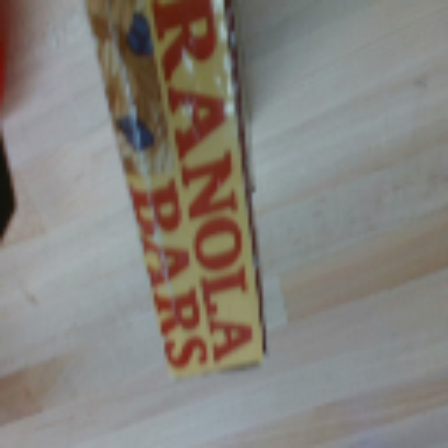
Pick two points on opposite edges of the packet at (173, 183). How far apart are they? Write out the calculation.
Physical size ≈ 3.4 cm
Edges: (132, 188), (250, 175)
Apparent size = sqrt((250 - 132)^2 + (188 - 175)^2) = 119 px
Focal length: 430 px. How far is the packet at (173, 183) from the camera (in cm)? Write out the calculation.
Distance = focal length * physical size / apparent size = 430 * 3.4 / 119 = 12.3 cm
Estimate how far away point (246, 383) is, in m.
0.333
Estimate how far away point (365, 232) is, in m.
0.285
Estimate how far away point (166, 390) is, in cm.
33.3
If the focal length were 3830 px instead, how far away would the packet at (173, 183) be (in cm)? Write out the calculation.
Distance = focal length * physical size / apparent size = 3830 * 3.4 / 119 = 109.4 cm
